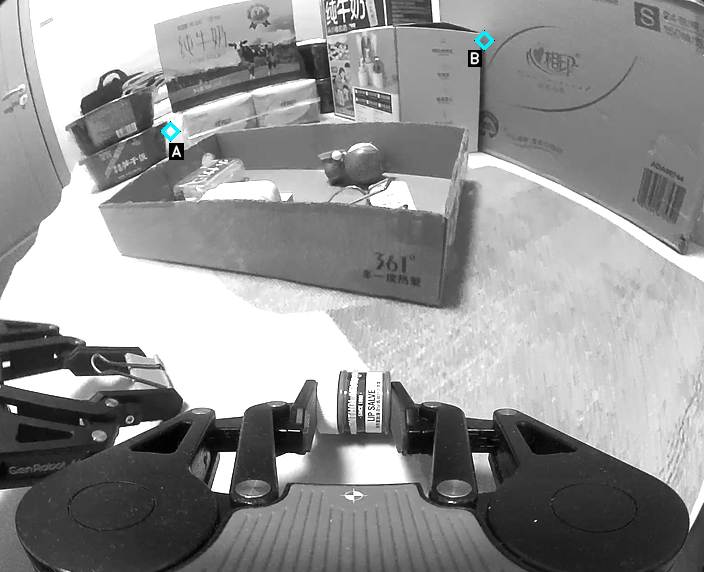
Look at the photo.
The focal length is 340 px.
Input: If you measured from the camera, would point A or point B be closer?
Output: Point B, by the look of it.
